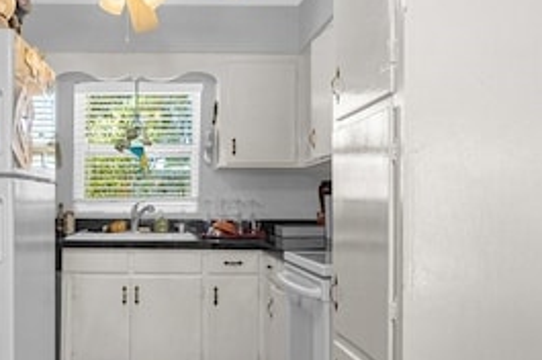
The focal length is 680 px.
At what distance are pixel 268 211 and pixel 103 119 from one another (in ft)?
4.71

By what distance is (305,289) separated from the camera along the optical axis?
289 centimetres

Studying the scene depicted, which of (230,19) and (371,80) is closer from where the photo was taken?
(371,80)

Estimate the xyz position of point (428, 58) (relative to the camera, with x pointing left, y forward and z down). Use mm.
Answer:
(-383, 1823, -299)

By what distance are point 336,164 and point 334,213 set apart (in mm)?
177

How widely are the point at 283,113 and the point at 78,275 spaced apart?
5.90 feet

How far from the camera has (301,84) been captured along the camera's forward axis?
4829mm

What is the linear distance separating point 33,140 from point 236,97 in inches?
97.3

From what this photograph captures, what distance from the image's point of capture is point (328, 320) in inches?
103

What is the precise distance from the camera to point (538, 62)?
1860 mm

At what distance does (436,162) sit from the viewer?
5.95 feet

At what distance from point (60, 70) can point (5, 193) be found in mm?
2818

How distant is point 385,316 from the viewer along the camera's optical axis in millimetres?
1893

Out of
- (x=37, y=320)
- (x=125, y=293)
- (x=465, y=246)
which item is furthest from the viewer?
(x=125, y=293)

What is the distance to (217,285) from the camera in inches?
177

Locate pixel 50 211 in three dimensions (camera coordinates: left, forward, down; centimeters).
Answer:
(94, 282, 14)

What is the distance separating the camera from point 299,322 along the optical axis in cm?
309

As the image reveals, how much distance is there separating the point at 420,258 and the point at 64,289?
3.11m

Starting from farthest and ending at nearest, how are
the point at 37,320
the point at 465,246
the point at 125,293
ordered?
the point at 125,293, the point at 37,320, the point at 465,246

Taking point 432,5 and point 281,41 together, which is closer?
point 432,5

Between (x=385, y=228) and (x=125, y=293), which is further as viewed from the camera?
(x=125, y=293)

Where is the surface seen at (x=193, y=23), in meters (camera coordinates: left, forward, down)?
(0.58, 4.99, -1.12)

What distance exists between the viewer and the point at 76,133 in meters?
5.07
